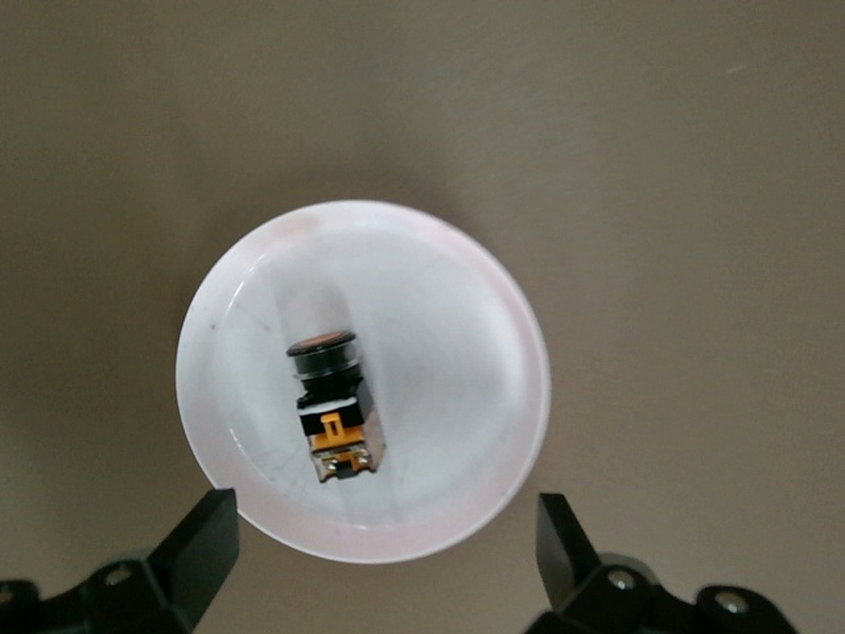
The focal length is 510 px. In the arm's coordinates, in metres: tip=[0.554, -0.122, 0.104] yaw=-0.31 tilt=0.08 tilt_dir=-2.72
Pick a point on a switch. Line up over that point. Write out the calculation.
Switch: at (337, 410)
Going straight down, the gripper lands at: (414, 400)
Gap right in the image ≈ -0.033 m
Gap up in the image ≈ 0.007 m
Image right, in the arm's axes = (cos(yaw), sin(yaw)) = (cos(-0.31), sin(-0.31)) = (0.952, -0.305)
Image up, in the arm's axes = (-sin(yaw), cos(yaw)) = (0.305, 0.952)
Move = gap right × image right + gap up × image up = -0.033 × (0.952, -0.305) + 0.007 × (0.305, 0.952) = (-0.029, 0.017) m
Target = tip + move = (0.554, -0.122) + (-0.029, 0.017) = (0.525, -0.105) m
Length of the move = √((-0.029)² + 0.017²) = 0.034 m
Lined up before moving (within 0.02 m)? 0.034 ≥ 0.02, so no
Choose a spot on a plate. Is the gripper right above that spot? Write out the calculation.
Plate: at (449, 330)
Going straight down, the gripper lands at: (414, 400)
Gap right in the image ≈ 0.018 m
Gap up in the image ≈ 0.037 m
Image right, in the arm's axes = (cos(yaw), sin(yaw)) = (cos(-0.31), sin(-0.31)) = (0.952, -0.305)
Image up, in the arm's axes = (-sin(yaw), cos(yaw)) = (0.305, 0.952)
Move = gap right × image right + gap up × image up = 0.018 × (0.952, -0.305) + 0.037 × (0.305, 0.952) = (0.028, 0.030) m
Target = tip + move = (0.554, -0.122) + (0.028, 0.030) = (0.582, -0.092) m
Length of the move = √(0.028² + 0.030²) = 0.041 m
Lined up (within 0.02 m)? 0.041 ≥ 0.02, so no
